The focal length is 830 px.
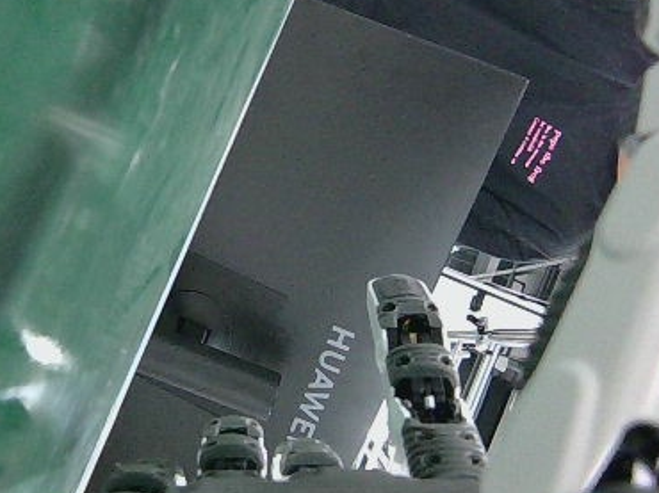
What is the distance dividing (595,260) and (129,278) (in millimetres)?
147

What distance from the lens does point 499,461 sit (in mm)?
79

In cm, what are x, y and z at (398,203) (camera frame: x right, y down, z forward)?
(4.9, -3.1, 60.5)

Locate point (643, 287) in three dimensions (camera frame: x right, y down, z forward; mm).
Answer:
(28, 4, 77)

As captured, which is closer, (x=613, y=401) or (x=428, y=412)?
(x=613, y=401)

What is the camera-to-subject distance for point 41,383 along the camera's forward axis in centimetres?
14.7

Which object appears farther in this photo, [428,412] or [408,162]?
[408,162]

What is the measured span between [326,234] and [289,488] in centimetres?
52.2

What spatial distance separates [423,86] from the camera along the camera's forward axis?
23.16 inches

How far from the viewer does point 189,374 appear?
57.9cm

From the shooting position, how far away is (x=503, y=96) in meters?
0.582

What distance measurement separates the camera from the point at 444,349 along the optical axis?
0.216 metres

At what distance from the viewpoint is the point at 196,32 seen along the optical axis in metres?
0.150

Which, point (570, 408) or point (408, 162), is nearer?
point (570, 408)

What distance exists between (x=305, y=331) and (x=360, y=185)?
0.121m

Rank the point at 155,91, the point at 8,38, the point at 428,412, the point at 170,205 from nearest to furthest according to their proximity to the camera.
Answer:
the point at 8,38, the point at 155,91, the point at 428,412, the point at 170,205

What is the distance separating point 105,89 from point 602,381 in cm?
7.1

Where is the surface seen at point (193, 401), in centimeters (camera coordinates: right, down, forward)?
(-11.1, 12.7, 66.7)

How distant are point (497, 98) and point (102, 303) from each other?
44.9 cm

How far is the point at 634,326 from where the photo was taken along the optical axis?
75 millimetres

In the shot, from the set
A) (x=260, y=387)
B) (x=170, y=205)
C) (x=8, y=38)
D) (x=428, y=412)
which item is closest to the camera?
(x=8, y=38)

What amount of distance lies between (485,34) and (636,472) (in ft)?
4.399

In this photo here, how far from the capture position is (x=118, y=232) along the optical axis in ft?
0.532
